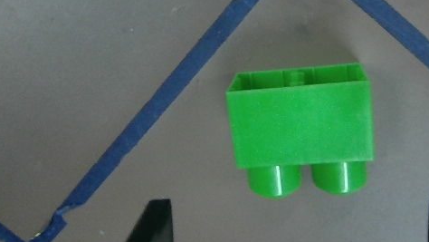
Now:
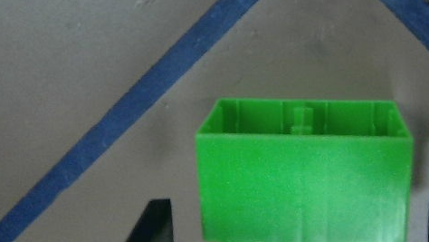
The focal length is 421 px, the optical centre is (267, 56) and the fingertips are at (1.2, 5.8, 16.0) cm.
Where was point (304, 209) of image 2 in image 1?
[302, 137]
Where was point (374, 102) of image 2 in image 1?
[346, 65]
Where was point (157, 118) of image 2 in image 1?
[193, 92]
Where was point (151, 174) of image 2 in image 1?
[191, 133]
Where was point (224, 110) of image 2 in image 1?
[241, 80]
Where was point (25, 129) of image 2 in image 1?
[94, 110]
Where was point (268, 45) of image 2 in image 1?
[268, 32]
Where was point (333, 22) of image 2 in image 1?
[312, 11]
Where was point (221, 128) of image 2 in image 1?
[241, 89]
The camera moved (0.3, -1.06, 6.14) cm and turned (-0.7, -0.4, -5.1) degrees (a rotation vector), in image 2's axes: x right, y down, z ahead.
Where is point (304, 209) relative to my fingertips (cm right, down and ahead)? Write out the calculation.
Match in image 1: (302, 137)
Lens distortion: small
Corrected for the turn = (302, 137) rotated by (0.7, 0.4, 5.1) degrees = (298, 135)
Disparity in y = 135 - 209 = -74 px
Pixels from centre = 135 - 56 = 79 px
Depth = (focal length * move down - pixels from centre * move ahead) / disparity = (421 * (-1.06) - 79 * 6.14) / (-74) = (-446.26 - 485.06) / (-74) = -931.32 / (-74) = 12.6 cm
Right of the camera = (x - centre x) * depth / focal length = (304 - 267) * 12.6 / 421 = 1.1 cm
Down from the camera = (y - centre y) * depth / focal length = (209 - 56) * 12.6 / 421 = 4.6 cm
From the fingertips = (right, down, depth) - fingertips = (1.1, 4.6, 12.6) - (1.2, 5.8, 16.0) = (-0.1, -1.2, -3.4) cm
Between the fingers? maybe
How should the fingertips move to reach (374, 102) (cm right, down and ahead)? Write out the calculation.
Match in image 1: (346, 65)
Lens distortion: small
Corrected for the turn = (346, 65) rotated by (0.7, 0.4, 5.1) degrees = (348, 67)
Disparity in y = 67 - 102 = -35 px
Pixels from centre = 67 - 56 = 11 px
Depth = (focal length * move down - pixels from centre * move ahead) / disparity = (421 * (-1.06) - 11 * 6.14) / (-35) = (-446.26 - 67.54) / (-35) = -513.8 / (-35) = 14.7 cm
Right of the camera = (x - centre x) * depth / focal length = (374 - 267) * 14.7 / 421 = 3.7 cm
Down from the camera = (y - centre y) * depth / focal length = (102 - 56) * 14.7 / 421 = 1.6 cm
From the fingertips = (right, down, depth) - fingertips = (3.7, 1.6, 14.7) - (1.2, 5.8, 16.0) = (2.5, -4.2, -1.3) cm
Between the fingers? no
